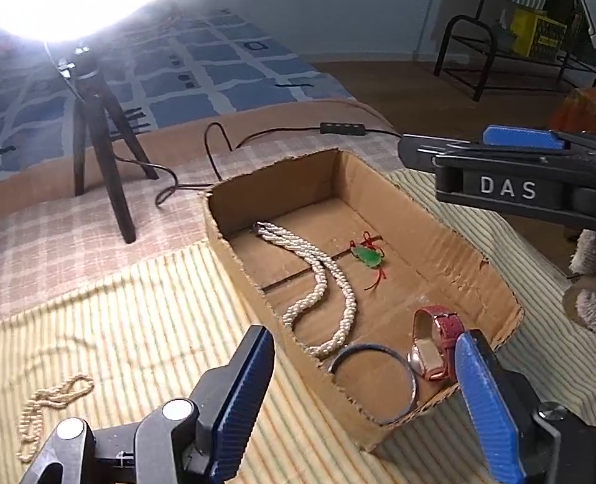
Any idea how far the surface at (346, 448) is from the surface at (572, 250) in mm?
=> ~1006 mm.
Quick one: depth of the surface at (349, 255) in mm?
=> ~379 mm.
Work out how far the surface at (237, 314) is from the camera's viewpoint. [mm]
=> ~327 mm.
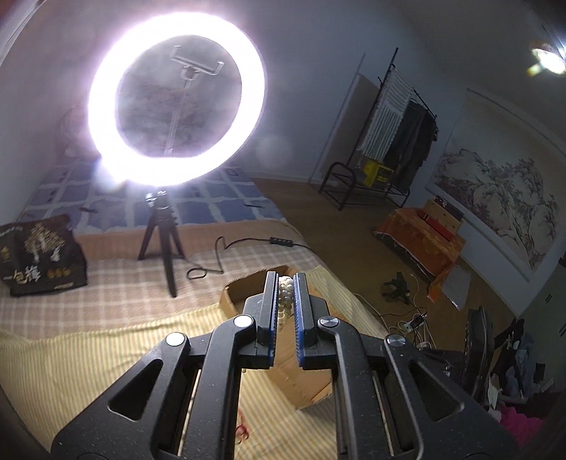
Any idea how far the surface at (128, 85) is from the surface at (335, 170) in mm?
=> ~2229 mm.
Quick one: depth of the surface at (128, 85) in mm?
=> ~179 mm.
Work out how far the surface at (292, 134) is from the camera's viewpoint. [mm]
=> ~1871 mm.
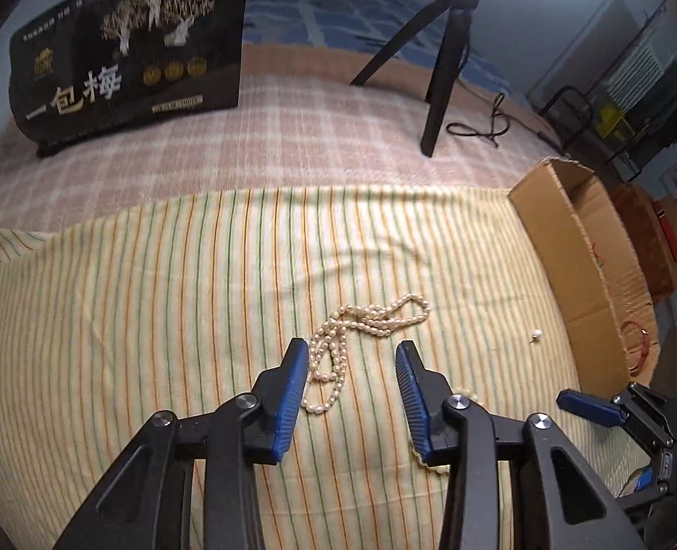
Any idea how far the surface at (490, 417) is from the surface at (271, 489) in mm?
=> ~120 mm.
Quick one: depth of the surface at (490, 417) in mm?
=> ~66 mm.
Work out how far the surface at (214, 150) is from the camera's viewpoint. [mm]
=> ~192 mm.
